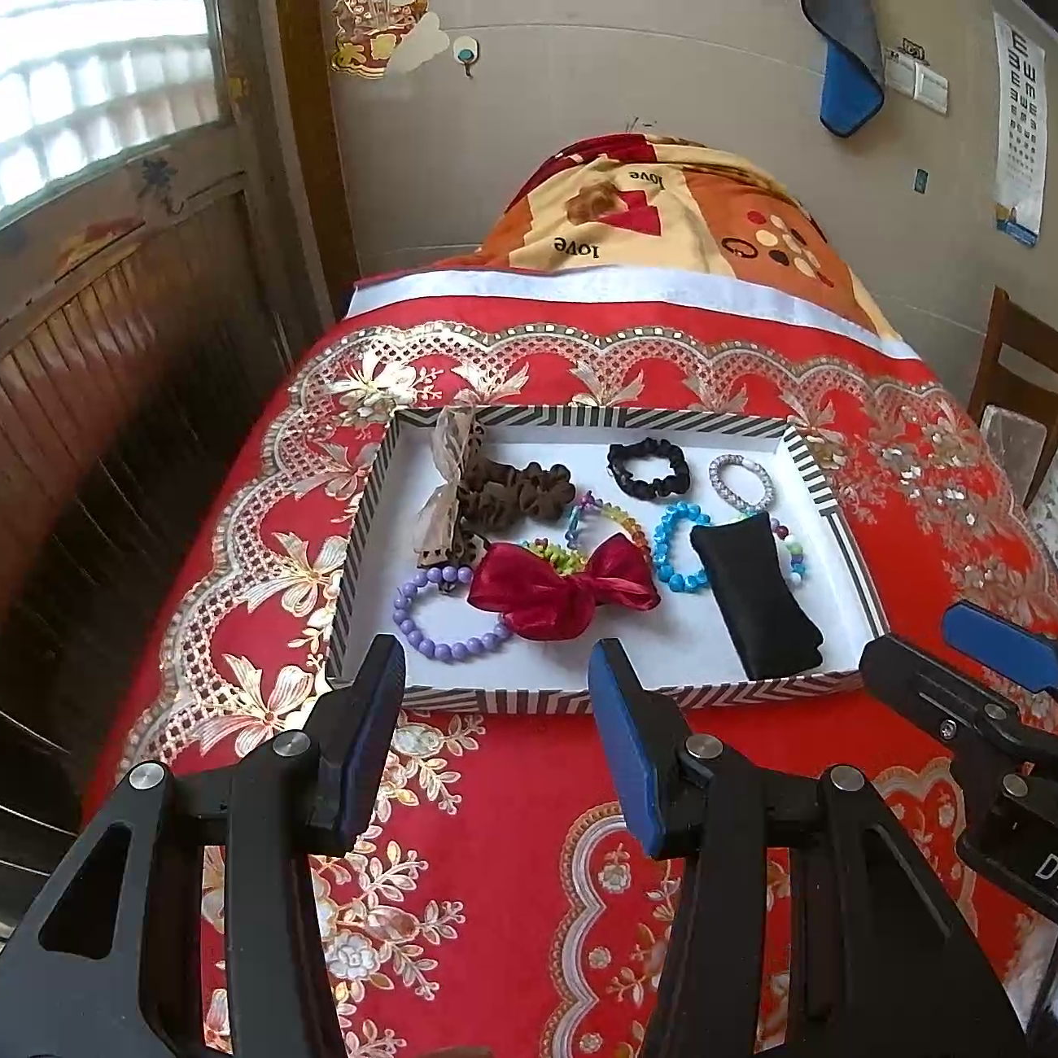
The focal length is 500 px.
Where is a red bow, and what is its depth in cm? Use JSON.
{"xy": [543, 604], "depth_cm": 25.8}
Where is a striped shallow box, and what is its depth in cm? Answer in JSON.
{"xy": [452, 699], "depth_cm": 24.0}
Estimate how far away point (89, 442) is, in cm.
33.9
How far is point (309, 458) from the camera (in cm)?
40.4
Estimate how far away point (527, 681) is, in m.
0.271
